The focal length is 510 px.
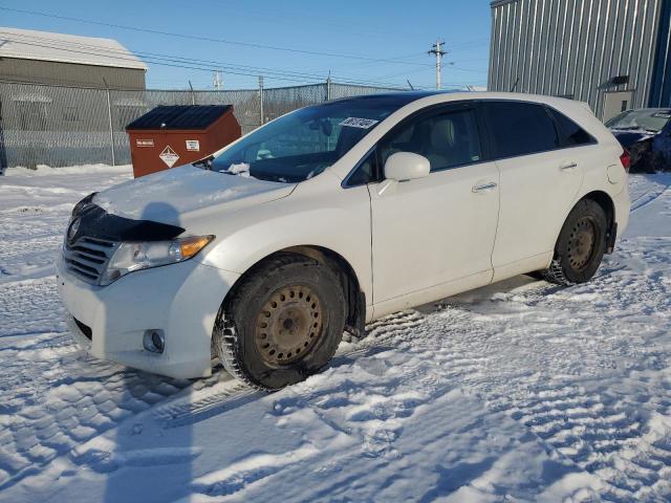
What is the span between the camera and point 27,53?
102ft

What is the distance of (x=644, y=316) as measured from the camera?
12.3 feet

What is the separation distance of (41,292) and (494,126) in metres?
4.00

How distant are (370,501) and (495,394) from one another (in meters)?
1.06

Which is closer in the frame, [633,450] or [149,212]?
[633,450]

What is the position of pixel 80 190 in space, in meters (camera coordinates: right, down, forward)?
(-5.28, -1.27, 10.59)

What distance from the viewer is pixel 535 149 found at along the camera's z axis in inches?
157

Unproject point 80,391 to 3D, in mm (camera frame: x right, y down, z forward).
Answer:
(-1428, 783, 2865)

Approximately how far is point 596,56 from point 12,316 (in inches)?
830

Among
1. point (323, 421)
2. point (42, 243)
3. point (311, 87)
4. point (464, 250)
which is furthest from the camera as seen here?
point (311, 87)

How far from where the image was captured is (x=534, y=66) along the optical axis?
21.7 m

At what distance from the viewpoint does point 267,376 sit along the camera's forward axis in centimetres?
280

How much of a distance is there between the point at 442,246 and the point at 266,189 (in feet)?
4.11

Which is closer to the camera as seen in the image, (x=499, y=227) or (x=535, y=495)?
(x=535, y=495)

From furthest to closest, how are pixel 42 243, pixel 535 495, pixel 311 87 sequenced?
pixel 311 87 → pixel 42 243 → pixel 535 495

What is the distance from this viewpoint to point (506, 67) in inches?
906

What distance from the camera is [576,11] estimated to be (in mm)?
19750

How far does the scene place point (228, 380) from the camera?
2.98m

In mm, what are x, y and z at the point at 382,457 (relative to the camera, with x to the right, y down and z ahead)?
(207, 916, 2277)

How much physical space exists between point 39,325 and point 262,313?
204 cm

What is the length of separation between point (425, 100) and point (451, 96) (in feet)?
0.89

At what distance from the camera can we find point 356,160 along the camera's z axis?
3.09m
